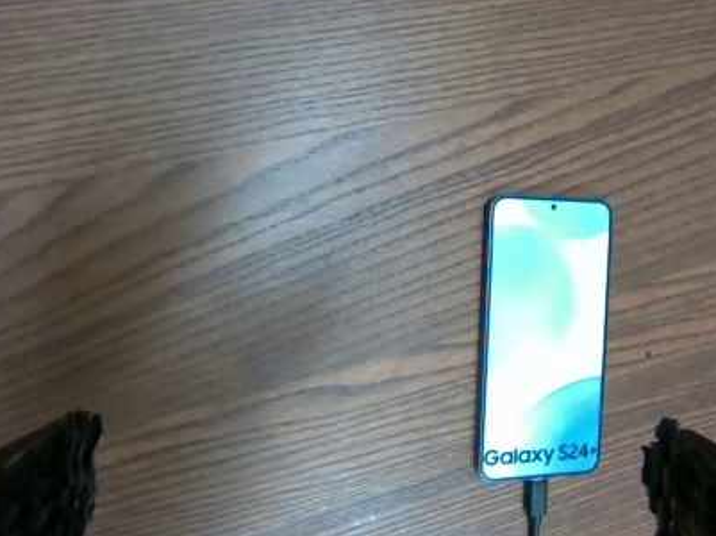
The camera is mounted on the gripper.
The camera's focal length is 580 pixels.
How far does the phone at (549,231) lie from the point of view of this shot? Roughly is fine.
13 inches.
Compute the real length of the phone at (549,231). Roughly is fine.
6 inches.
